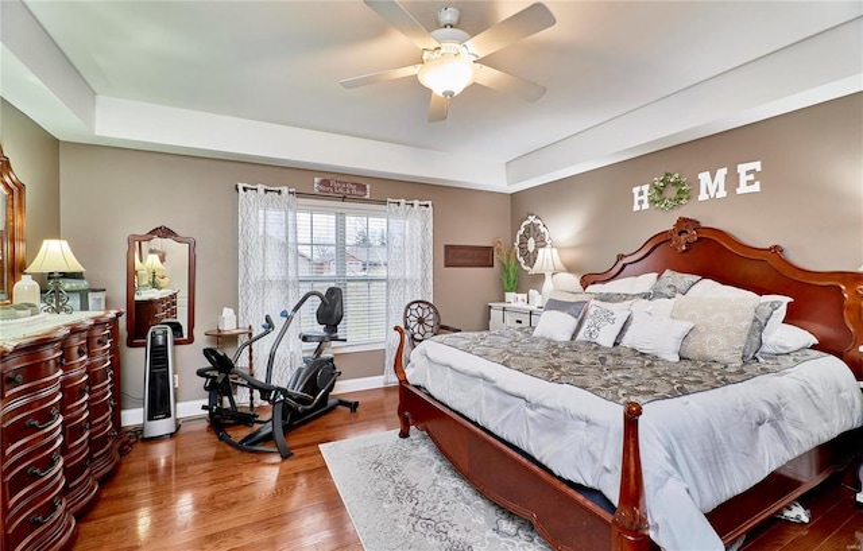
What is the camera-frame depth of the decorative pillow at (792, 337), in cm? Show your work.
Edge pixels: (762, 340), (818, 340)
Real size across the line of sight ~ 34.4 cm
Size in the image = 818 - 762 = 56 px
Focal length ~ 390 px
Distance from the camera = focal length * real size / size in the image = 390 * 34.4 / 56 = 239.6 cm
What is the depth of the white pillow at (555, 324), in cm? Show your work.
Edge pixels: (537, 321), (576, 329)
Real size across the line of sight ~ 31.6 cm
Size in the image = sqrt((576 - 537)**2 + (329 - 321)**2) = 40 px
Distance from the camera = focal length * real size / size in the image = 390 * 31.6 / 40 = 308.1 cm
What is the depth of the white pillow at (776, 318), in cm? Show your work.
Edge pixels: (769, 295), (769, 335)
Real size across the line of sight ~ 25.4 cm
Size in the image = 335 - 295 = 40 px
Distance from the camera = focal length * real size / size in the image = 390 * 25.4 / 40 = 247.7 cm
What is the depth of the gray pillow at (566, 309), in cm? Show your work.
Edge pixels: (544, 306), (585, 309)
Real size across the line of sight ~ 33.9 cm
Size in the image = sqrt((585 - 544)**2 + (309 - 306)**2) = 41 px
Distance from the camera = focal length * real size / size in the image = 390 * 33.9 / 41 = 322.5 cm
